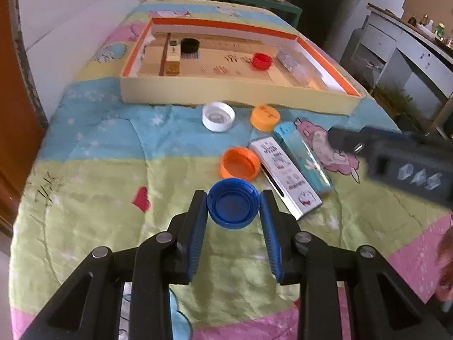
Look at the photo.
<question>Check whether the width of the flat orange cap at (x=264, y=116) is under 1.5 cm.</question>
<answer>no</answer>
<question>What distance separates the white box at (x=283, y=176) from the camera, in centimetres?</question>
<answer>approximately 16.5 cm</answer>
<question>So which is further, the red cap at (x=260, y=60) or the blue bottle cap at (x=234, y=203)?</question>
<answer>the red cap</answer>
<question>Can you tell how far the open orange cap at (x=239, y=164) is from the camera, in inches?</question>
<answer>approximately 6.8 in</answer>
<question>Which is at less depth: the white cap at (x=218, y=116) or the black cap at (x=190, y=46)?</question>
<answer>the white cap</answer>
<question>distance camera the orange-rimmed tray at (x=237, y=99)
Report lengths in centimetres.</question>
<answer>approximately 22.2 cm</answer>
